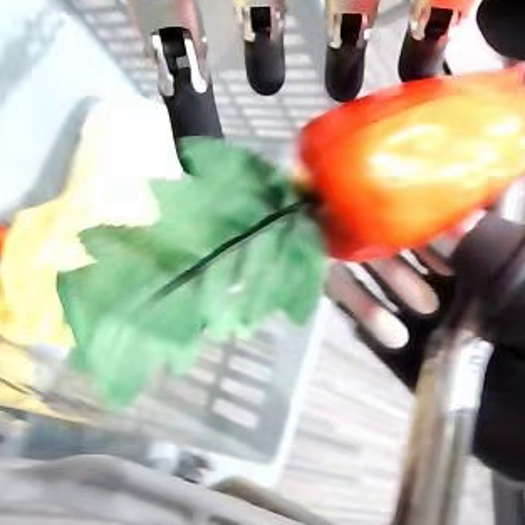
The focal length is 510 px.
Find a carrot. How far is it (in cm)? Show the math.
Position in the image: (406, 160)
Edge pixels: (417, 81), (463, 218)
Span in the image = sqrt((463 - 417)^2 + (218 - 81)^2) = 145 px
Physical span: about 4.4 cm
Depth = focal length * physical span / span in the image = 510 * 4.4 / 145 = 15.5 cm
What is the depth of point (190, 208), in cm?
14.9
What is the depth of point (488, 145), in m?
0.148
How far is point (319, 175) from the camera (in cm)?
14.2
